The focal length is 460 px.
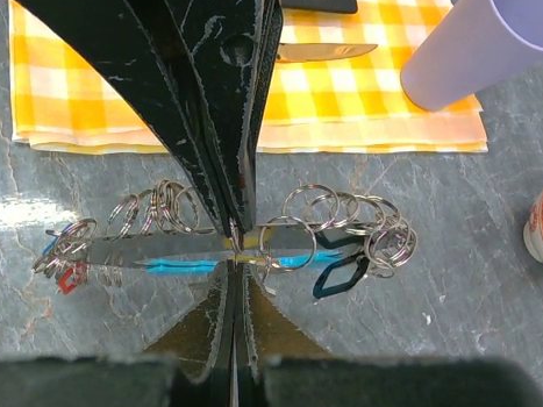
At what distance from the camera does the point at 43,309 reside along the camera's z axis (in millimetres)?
300

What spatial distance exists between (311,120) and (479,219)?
7.73 inches

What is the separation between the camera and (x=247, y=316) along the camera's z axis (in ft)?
0.327

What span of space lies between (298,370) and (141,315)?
31.1cm

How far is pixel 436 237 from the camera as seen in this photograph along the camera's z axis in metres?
0.433

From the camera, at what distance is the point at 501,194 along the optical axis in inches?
18.77

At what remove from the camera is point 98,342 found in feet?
1.007

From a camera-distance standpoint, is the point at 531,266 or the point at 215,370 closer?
the point at 215,370

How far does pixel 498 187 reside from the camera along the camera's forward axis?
0.478m

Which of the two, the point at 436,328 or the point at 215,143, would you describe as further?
the point at 436,328

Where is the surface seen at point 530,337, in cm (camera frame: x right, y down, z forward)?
(24.4, 12.7, 44.0)

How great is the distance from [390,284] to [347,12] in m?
0.258

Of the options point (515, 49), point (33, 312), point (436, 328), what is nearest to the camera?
point (33, 312)

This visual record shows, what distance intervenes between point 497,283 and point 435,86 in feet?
0.640

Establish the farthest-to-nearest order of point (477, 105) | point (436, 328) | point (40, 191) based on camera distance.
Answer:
point (477, 105), point (436, 328), point (40, 191)

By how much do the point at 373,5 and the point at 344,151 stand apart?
173 millimetres

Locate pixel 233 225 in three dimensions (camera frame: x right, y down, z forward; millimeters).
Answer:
(-14, 8, 165)

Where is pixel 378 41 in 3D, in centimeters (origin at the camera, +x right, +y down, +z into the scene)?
(10.7, -16.4, 46.9)

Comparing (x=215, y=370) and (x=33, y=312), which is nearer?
(x=215, y=370)

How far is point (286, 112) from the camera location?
40.5 centimetres

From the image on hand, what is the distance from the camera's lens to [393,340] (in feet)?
1.273

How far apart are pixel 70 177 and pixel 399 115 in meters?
0.306

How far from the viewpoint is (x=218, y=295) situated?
0.115 metres
